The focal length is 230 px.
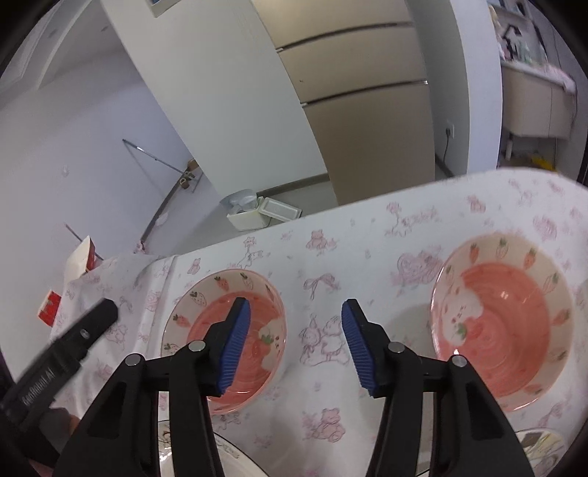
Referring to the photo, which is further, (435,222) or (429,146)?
(429,146)

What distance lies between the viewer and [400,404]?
0.157 ft

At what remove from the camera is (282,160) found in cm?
149.2

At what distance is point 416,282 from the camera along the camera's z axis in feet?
0.611

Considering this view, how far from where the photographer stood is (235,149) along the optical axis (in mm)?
1434

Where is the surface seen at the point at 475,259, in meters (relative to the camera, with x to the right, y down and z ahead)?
(0.134, 0.010, 0.125)

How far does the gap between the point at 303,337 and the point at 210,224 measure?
1.759 m

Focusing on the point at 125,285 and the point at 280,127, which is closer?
the point at 125,285

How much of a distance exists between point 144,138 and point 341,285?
313.7 cm

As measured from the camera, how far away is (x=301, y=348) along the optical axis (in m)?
0.189

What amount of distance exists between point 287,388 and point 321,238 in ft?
0.553

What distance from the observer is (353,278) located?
215mm

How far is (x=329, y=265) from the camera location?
0.775 ft

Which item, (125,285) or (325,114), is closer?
(125,285)

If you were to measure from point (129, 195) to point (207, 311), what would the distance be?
2628 millimetres

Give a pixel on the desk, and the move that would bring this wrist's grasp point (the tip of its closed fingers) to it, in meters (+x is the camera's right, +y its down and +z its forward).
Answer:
(368, 234), offset (0.082, -0.049, 0.114)

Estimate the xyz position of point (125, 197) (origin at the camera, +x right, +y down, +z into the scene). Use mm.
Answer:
(-1873, -542, 1963)

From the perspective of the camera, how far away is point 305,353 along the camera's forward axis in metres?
0.184
